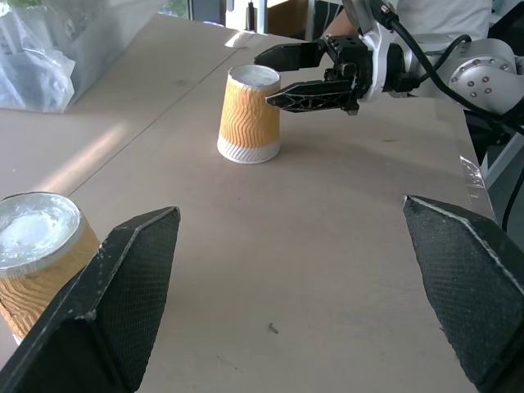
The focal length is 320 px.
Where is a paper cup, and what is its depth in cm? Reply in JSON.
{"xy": [250, 123], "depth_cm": 31.4}
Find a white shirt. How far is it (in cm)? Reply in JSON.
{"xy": [452, 18], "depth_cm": 76.5}
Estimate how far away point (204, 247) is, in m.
0.260
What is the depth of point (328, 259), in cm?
26.4
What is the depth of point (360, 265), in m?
0.262
